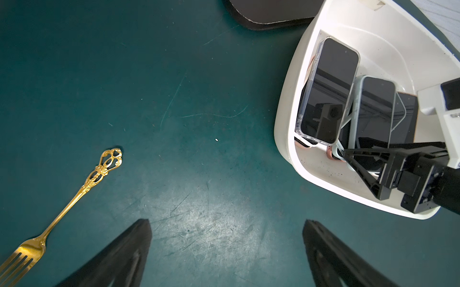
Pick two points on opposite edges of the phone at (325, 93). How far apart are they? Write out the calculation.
Real size ~ 15.8 cm
Edge pixels: (312, 141), (340, 42)
Size in pixels = sqrt((340 - 312)**2 + (141 - 42)**2) = 103 px
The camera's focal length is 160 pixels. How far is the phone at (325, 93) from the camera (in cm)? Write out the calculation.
Depth = focal length * real size / size in pixels = 160 * 15.8 / 103 = 24.5 cm
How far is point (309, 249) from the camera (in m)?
0.093
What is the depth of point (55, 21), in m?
0.202
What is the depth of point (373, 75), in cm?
33.3
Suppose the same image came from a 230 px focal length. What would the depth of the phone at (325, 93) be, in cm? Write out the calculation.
Depth = focal length * real size / size in pixels = 230 * 15.8 / 103 = 35.3 cm
